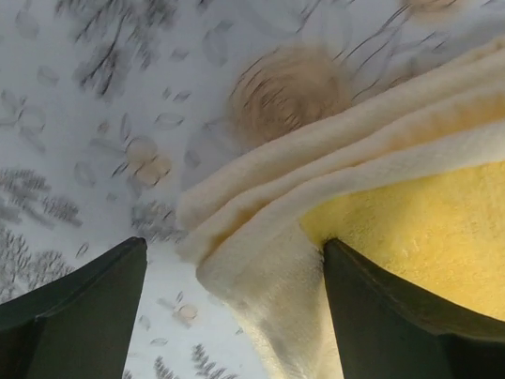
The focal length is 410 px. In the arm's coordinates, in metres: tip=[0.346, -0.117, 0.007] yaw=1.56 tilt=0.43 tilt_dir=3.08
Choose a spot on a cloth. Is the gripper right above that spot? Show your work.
Cloth: at (434, 176)
Going straight down, the gripper lands at: (234, 248)
Error right in the image ≈ 0.063 m
Error up in the image ≈ 0.034 m
Image right, in the arm's axes = (cos(yaw), sin(yaw)) = (cos(1.56), sin(1.56)) = (0.011, 1.000)
Image up, in the arm's axes = (-sin(yaw), cos(yaw)) = (-1.000, 0.011)
Move = error right × image right + error up × image up = 0.063 × (0.011, 1.000) + 0.034 × (-1.000, 0.011) = (-0.033, 0.063) m
Goal = tip + move = (0.346, -0.117) + (-0.033, 0.063) = (0.313, -0.054) m
Length of the move = √((-0.033)² + 0.063²) = 0.071 m
Lined up (within 0.02 m)? 0.071 ≥ 0.02, so no
